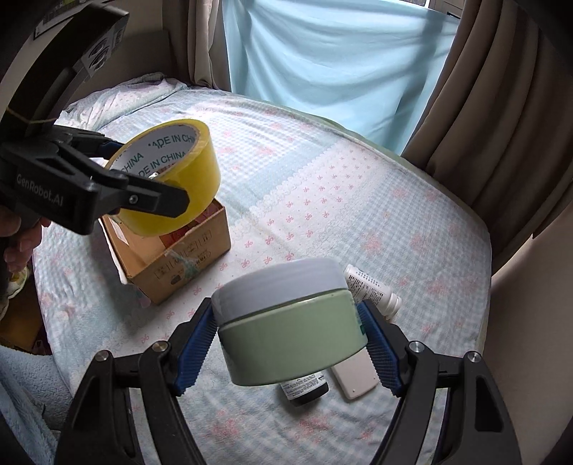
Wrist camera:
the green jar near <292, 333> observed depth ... 7.3 cm.
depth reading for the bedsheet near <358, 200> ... 47.1 cm.
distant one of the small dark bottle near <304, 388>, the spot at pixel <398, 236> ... The spot at pixel <398, 236>.
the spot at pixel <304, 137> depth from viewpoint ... 61.6 cm.
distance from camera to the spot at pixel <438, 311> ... 32.5 cm.
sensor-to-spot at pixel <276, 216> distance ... 42.4 cm.
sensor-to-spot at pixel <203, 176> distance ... 12.7 cm.
